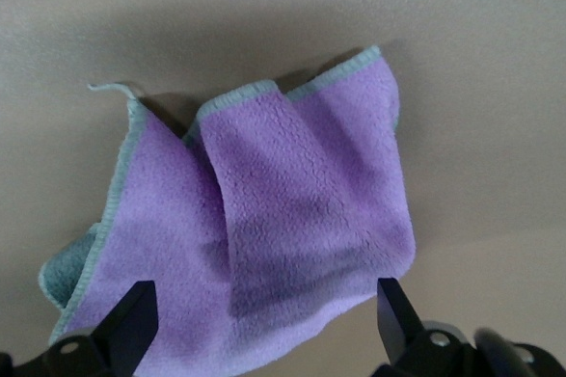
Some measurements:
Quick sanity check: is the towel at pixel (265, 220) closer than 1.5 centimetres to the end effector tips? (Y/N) N.
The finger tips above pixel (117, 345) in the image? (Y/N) Y.
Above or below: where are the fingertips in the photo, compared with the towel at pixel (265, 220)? Below.
